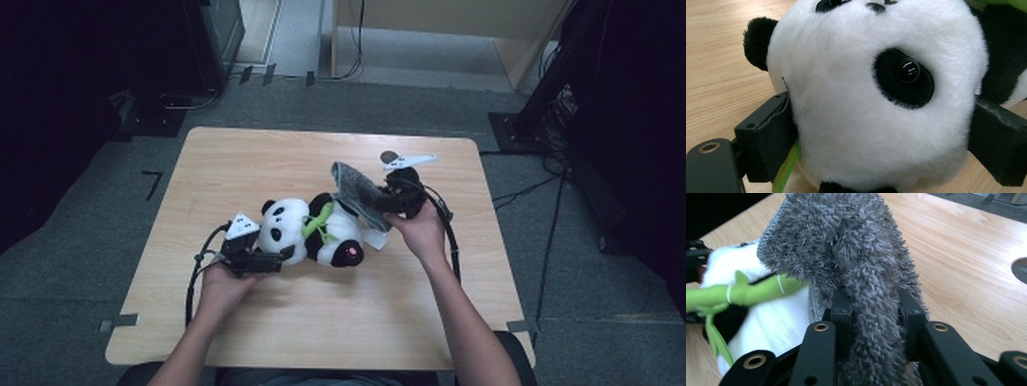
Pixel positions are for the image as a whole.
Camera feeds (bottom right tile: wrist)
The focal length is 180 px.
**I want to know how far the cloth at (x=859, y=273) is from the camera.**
about 8.1 centimetres

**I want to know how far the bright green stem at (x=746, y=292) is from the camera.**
about 14.1 centimetres

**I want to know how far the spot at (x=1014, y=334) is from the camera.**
about 19.3 centimetres

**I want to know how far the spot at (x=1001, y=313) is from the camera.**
about 20.6 centimetres

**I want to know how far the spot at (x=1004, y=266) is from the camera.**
about 23.7 centimetres

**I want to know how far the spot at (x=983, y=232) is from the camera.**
about 27.4 centimetres

